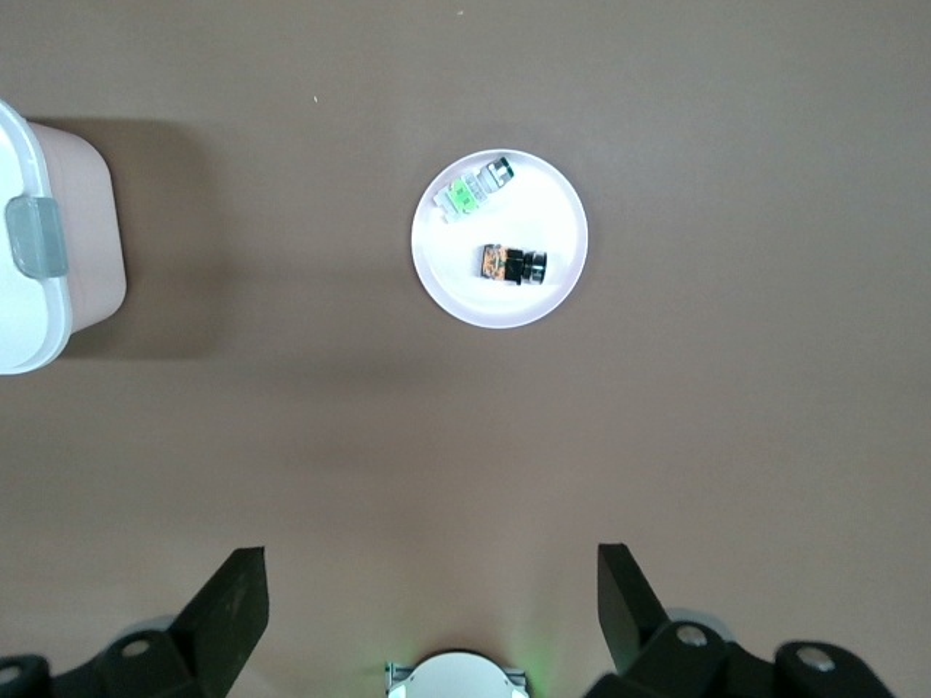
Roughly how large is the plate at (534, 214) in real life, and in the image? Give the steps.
True size ~ 18.4 cm
Opposite edges: (499, 150), (499, 327)
Size in pixels = 327 - 150 = 177 px
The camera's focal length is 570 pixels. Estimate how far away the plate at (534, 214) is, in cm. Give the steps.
Distance from the camera = focal length * true size / size in pixels = 570 * 18.4 / 177 = 59.3 cm
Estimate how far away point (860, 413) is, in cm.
64.5
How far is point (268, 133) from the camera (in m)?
0.58
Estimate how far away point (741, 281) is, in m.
0.61
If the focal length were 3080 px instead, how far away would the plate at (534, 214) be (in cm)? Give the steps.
Distance from the camera = focal length * true size / size in pixels = 3080 * 18.4 / 177 = 320.2 cm
